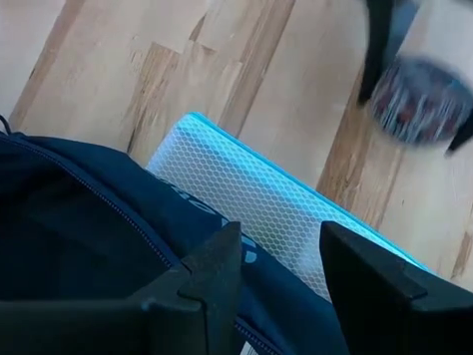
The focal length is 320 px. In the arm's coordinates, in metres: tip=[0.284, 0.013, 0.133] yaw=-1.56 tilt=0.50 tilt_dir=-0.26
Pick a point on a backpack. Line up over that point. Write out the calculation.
Backpack: at (54, 229)
Spot straight below the gripper: (243, 231)
Gap right in the picture ≈ -0.128 m
Gap up in the picture ≈ 0.000 m
Picture right, in the arm's axes = (cos(yaw), sin(yaw)) = (cos(-1.56), sin(-1.56)) = (0.011, -1.000)
Picture up, in the arm's axes = (-sin(yaw), cos(yaw)) = (1.000, 0.011)
Move = gap right · picture right + gap up · picture up = -0.128 · (0.011, -1.000) + 0.000 · (1.000, 0.011) = (-0.001, 0.128) m
Target = tip + move = (0.284, 0.013) + (-0.001, 0.128) = (0.283, 0.141) m
Length of the move = √((-0.001)² + 0.128²) = 0.128 m
Already lined up (within 0.02 m)? 0.128 ≥ 0.02, so no
